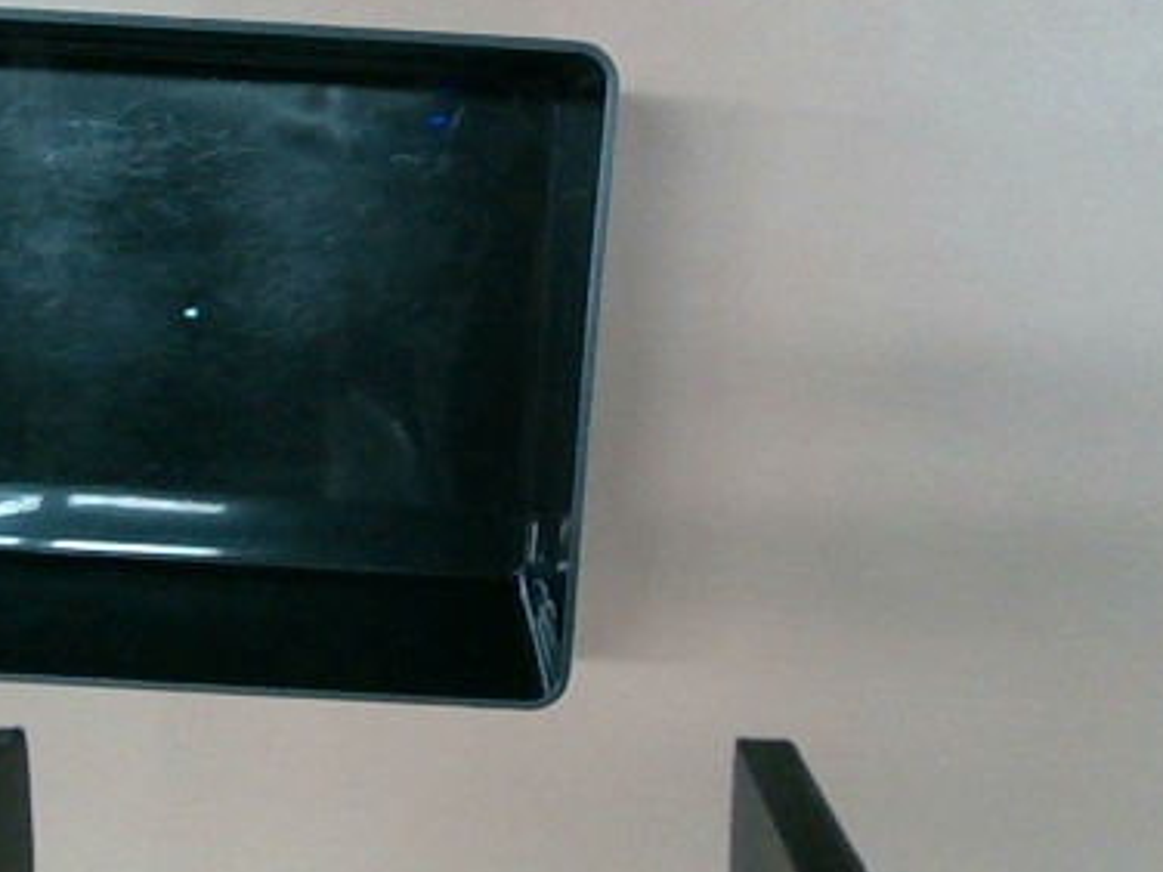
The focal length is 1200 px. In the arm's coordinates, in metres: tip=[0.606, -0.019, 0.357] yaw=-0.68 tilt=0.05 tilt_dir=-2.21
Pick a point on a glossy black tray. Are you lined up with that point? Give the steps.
Glossy black tray: pixel (131, 350)
Going straight down, the gripper lands at: (436, 337)
Gap right in the image ≈ -0.131 m
Gap up in the image ≈ -0.005 m
Image right, in the arm's axes = (cos(yaw), sin(yaw)) = (cos(-0.68), sin(-0.68)) = (0.778, -0.629)
Image up, in the arm's axes = (-sin(yaw), cos(yaw)) = (0.629, 0.778)
Move = gap right · image right + gap up · image up = -0.131 · (0.778, -0.629) + (-0.005) · (0.629, 0.778) = (-0.105, 0.079) m
Goal = tip + move = (0.606, -0.019) + (-0.105, 0.079) = (0.501, 0.060) m
Distance to move = √((-0.105)² + 0.079²) = 0.131 m
Lined up (within 0.02 m)? 0.131 ≥ 0.02, so no
